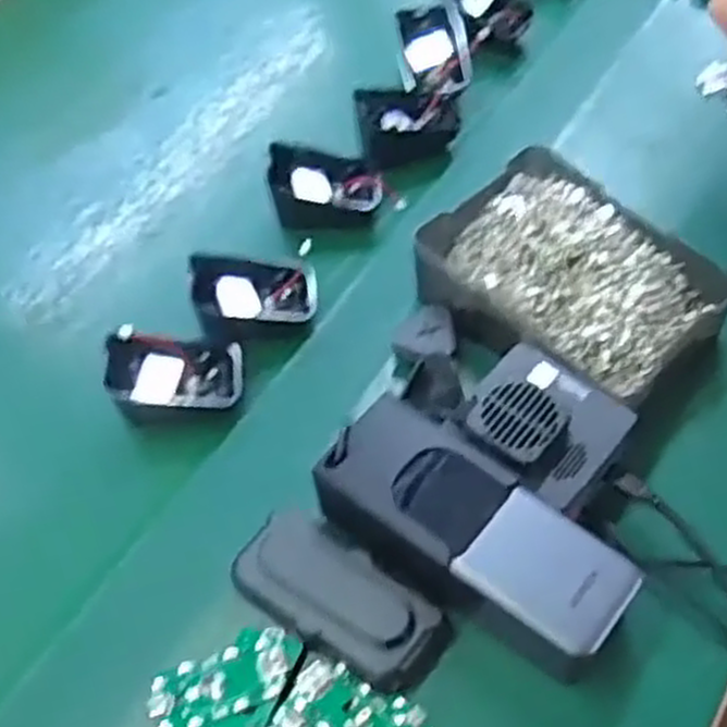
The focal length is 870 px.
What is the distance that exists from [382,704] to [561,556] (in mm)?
109

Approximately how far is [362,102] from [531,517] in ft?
1.079

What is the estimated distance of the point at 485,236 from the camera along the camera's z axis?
0.521 m

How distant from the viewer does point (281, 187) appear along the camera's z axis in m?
0.579

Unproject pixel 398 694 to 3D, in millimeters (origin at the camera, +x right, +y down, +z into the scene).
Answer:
(16, 157, 393)

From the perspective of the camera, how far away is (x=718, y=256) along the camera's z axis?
0.534 m

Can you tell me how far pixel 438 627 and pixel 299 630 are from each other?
0.066 m

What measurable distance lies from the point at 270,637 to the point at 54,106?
0.526 meters

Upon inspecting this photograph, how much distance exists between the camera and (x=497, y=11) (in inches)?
27.21

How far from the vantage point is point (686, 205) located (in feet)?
1.869

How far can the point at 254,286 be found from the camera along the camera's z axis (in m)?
0.549

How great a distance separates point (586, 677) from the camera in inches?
15.31

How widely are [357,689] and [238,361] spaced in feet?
0.678

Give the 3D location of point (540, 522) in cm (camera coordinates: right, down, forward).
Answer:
(8.2, 7.5, 39.0)

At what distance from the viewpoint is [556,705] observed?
383mm

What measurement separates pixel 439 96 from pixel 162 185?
197mm

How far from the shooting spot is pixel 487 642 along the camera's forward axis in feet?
1.331

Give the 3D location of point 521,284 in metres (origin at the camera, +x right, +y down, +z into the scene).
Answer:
(0.092, -0.043, 0.502)
